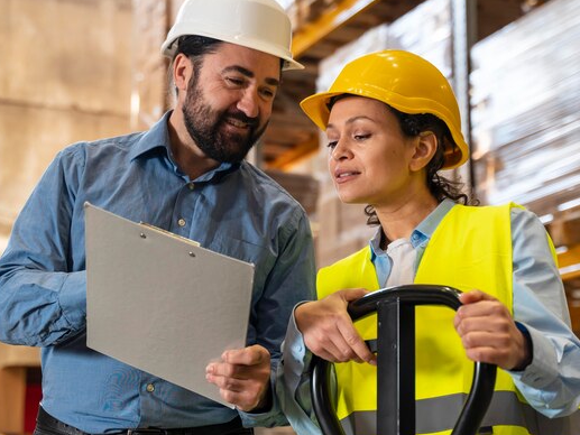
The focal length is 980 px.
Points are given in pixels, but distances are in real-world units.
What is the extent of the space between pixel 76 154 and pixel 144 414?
76 centimetres

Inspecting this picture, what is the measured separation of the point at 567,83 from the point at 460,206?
1.84m

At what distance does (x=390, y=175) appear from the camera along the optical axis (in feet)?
8.05

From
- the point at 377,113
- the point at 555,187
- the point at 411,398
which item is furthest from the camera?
the point at 555,187

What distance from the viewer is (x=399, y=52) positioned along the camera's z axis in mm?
2619

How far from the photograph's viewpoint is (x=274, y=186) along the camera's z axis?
293 cm

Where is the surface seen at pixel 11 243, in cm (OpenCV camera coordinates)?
(-75, 7, 264)

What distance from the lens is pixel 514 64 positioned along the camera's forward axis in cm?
438

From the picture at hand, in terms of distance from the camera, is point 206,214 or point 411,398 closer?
point 411,398

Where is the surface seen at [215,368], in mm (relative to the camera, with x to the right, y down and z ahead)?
(-164, 333, 2175)

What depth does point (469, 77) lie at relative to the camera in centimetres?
463

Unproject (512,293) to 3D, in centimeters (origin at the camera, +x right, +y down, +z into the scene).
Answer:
(49, 17, 218)

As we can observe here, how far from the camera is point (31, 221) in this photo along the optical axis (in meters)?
2.64

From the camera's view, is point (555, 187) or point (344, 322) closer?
point (344, 322)

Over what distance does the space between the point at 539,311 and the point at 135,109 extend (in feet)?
19.6

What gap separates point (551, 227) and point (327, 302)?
230 centimetres

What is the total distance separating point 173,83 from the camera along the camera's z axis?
3057 millimetres

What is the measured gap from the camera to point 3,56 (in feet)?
38.2

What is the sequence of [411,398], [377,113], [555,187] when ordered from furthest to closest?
[555,187], [377,113], [411,398]

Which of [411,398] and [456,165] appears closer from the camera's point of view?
[411,398]

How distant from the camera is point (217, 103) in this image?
276 centimetres

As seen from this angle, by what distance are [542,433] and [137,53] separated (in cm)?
609

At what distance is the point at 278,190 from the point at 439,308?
0.78m
